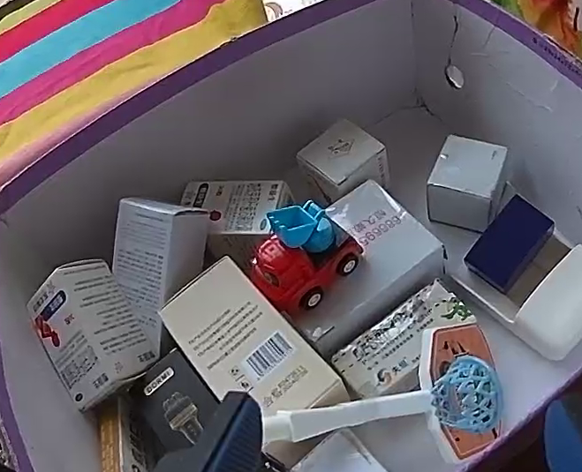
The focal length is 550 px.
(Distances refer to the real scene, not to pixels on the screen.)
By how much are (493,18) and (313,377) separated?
21.3cm

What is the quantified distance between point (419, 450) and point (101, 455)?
0.166 metres

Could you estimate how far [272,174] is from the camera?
0.378 metres

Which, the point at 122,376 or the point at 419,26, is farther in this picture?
the point at 419,26

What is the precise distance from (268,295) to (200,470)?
185mm

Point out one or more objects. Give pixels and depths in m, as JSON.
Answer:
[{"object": "red toy truck", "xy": [309, 271], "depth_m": 0.266}, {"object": "purple box", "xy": [574, 81], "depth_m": 0.236}, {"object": "navy block", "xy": [510, 243], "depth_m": 0.278}, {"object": "barcode carton", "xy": [256, 350], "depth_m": 0.257}, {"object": "blue-headed wand", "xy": [397, 408], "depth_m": 0.234}]

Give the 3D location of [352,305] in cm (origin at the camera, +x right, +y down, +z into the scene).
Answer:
(3.1, 3.5, 27.5)

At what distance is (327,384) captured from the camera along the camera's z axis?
0.239 metres

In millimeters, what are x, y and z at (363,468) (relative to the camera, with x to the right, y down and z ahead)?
(29, 103, 225)

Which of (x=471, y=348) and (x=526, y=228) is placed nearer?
(x=471, y=348)

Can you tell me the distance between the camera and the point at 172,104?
0.303 meters

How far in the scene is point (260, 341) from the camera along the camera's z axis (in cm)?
25.9

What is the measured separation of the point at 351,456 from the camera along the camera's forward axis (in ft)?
0.751

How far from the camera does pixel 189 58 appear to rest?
31.6 centimetres

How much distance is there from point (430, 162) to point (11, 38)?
0.385 metres

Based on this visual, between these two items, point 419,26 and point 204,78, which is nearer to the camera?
point 204,78

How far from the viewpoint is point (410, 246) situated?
28.7 cm

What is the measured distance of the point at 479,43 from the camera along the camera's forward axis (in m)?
0.296
